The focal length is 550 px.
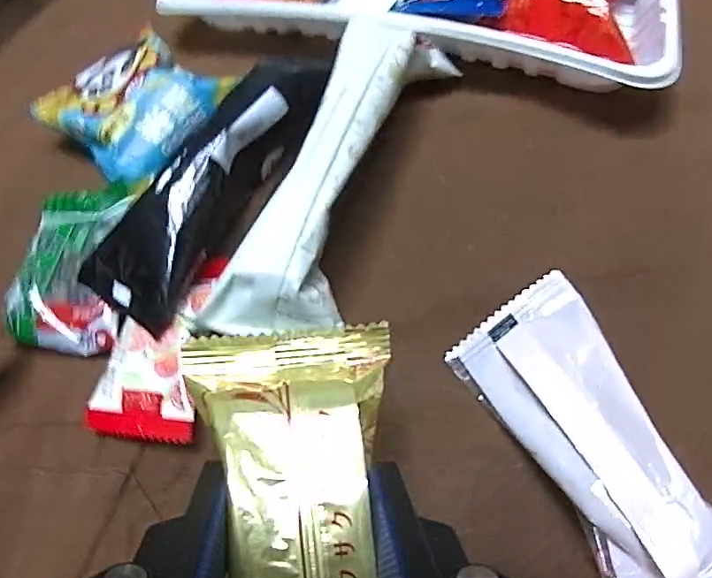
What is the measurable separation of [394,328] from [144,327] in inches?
3.57

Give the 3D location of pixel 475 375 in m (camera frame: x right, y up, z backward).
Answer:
(0.040, -0.028, -0.175)

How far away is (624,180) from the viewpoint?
207mm

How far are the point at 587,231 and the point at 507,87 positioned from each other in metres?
0.088

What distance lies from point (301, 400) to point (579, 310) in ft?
0.350

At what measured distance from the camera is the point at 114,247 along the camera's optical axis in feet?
0.628

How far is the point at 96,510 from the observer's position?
168mm

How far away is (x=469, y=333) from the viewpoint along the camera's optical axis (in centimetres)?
18.4

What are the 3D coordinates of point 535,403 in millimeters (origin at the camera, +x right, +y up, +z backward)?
(58, -35, -163)

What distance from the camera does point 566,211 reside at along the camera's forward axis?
0.666 ft

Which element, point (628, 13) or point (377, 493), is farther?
point (628, 13)

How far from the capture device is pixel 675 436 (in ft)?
0.509

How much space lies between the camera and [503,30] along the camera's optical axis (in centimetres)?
23.5

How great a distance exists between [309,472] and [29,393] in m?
0.156

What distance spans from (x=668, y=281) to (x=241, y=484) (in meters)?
0.169

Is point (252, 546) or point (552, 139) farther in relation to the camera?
point (552, 139)

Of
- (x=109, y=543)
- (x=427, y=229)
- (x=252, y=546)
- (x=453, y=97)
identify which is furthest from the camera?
(x=453, y=97)

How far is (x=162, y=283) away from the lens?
18.7 centimetres

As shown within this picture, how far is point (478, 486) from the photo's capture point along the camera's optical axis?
0.158m

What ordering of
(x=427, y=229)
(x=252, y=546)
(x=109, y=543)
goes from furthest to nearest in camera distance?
(x=427, y=229) → (x=109, y=543) → (x=252, y=546)

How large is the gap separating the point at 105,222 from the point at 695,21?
1.146ft

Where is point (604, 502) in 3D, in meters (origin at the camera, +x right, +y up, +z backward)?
(0.073, -0.059, -0.135)

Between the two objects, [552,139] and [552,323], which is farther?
[552,139]
